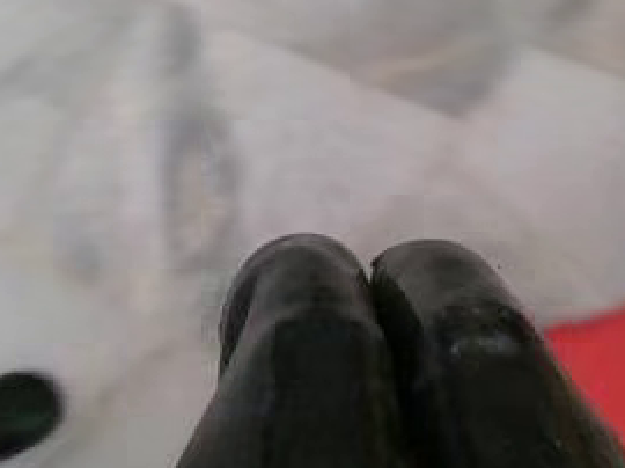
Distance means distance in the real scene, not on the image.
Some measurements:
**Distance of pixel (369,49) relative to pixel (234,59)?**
141 millimetres

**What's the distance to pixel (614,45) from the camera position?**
985 millimetres

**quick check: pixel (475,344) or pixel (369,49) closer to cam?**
pixel (475,344)

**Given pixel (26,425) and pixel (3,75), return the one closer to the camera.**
pixel (26,425)

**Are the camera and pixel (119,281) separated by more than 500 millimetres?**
yes

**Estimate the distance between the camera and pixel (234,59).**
970 millimetres

